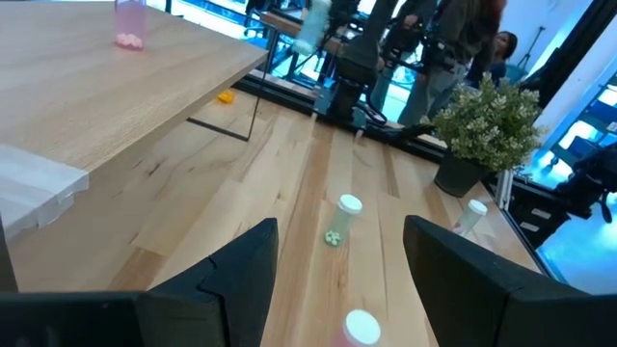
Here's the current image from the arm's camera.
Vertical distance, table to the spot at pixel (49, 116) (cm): 14.9
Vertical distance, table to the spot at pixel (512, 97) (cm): 20.4
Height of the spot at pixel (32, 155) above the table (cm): 14.9
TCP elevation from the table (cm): 18.4
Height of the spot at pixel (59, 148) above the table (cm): 14.9
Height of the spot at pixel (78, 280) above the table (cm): 0.0
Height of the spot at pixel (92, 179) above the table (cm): 14.5
